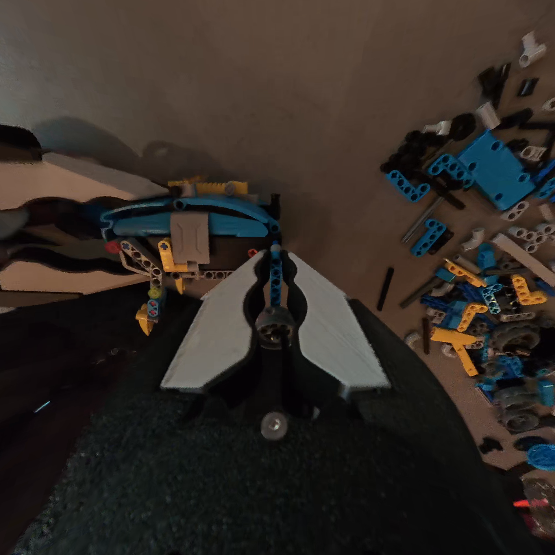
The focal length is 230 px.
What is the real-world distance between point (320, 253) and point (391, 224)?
6.4 centimetres

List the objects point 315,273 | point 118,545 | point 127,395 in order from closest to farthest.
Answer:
point 118,545 → point 127,395 → point 315,273

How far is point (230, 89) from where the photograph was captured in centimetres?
16.9

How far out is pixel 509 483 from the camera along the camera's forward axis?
28.18 inches

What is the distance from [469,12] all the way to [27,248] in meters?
0.31

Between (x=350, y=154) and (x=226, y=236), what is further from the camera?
(x=350, y=154)

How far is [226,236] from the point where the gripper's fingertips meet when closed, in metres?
0.04

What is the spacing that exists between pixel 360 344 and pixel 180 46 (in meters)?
0.22

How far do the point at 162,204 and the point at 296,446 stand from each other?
0.494 feet

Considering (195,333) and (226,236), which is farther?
(226,236)

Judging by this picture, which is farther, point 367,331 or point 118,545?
point 367,331

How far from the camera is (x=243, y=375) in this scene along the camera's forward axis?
0.07 m

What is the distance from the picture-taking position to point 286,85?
0.537 feet

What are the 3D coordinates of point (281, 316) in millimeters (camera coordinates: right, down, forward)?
(3, 24, 143)

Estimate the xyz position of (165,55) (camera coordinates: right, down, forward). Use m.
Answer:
(-0.079, -0.157, 0.164)

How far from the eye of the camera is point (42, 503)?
0.23 metres

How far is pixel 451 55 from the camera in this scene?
14.6 cm

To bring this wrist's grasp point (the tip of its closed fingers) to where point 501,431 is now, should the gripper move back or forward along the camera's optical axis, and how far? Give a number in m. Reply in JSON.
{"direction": "forward", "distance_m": 0.145}

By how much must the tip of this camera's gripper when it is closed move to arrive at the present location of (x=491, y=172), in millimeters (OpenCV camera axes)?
(153, -59, 13)

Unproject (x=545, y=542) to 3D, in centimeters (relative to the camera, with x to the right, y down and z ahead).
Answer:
(78.5, 77.6, 68.3)

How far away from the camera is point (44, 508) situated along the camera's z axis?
0.23 m

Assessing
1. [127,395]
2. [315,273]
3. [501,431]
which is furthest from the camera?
[501,431]

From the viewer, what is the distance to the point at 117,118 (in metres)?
0.19

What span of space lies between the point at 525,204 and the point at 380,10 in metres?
0.17

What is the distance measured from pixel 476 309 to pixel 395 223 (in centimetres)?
11.5

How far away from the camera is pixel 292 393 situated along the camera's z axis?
0.26 metres

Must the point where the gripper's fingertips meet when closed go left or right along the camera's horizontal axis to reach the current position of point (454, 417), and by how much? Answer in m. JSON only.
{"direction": "right", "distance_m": 0.044}
